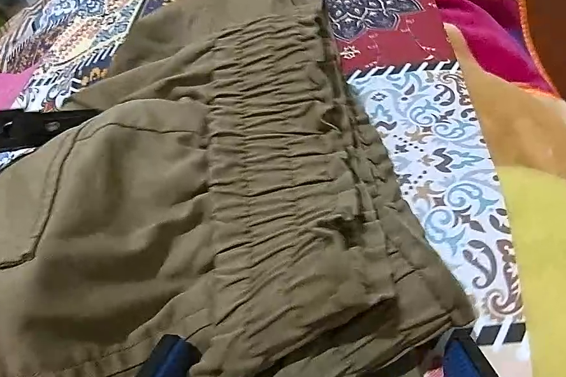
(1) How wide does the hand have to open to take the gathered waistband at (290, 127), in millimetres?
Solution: 59 millimetres
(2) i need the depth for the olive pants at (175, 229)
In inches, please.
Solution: 5.2 inches
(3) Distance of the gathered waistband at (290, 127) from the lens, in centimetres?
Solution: 14.7 centimetres
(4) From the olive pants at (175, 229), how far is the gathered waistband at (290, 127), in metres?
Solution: 0.058 metres
